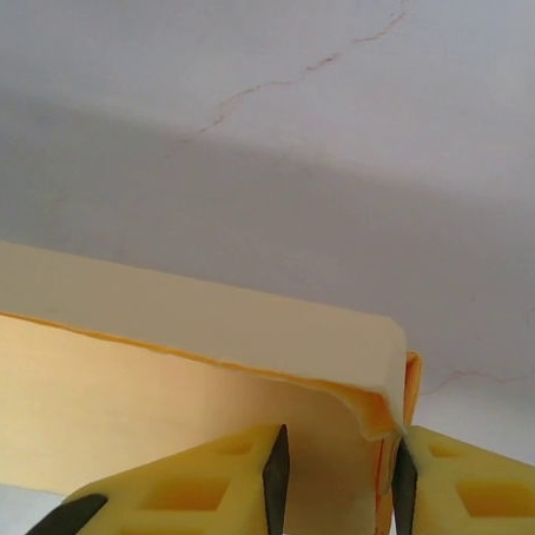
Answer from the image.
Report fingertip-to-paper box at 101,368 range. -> 5.1 cm.
